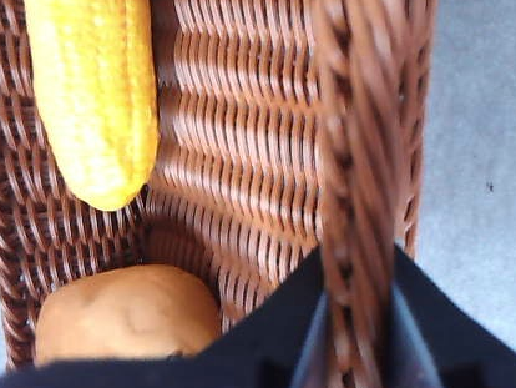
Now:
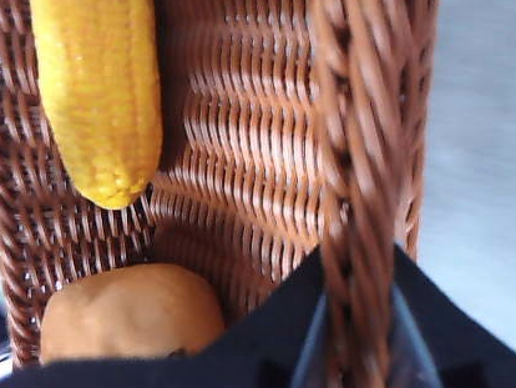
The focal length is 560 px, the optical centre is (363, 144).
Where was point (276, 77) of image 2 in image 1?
moved
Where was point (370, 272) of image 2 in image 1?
on the gripper
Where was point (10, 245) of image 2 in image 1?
moved
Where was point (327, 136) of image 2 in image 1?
moved
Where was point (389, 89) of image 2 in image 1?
moved
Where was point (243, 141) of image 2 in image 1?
moved
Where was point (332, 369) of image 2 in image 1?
on the gripper
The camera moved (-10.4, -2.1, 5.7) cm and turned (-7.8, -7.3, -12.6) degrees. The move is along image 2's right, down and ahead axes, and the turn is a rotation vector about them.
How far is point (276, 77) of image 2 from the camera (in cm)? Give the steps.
Match in image 1: it moved, so can't triangulate
Depth ≈ 17.9 cm
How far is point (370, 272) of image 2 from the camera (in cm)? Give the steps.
Match in image 1: it moves with the camera, so can't triangulate
Depth ≈ 10.4 cm
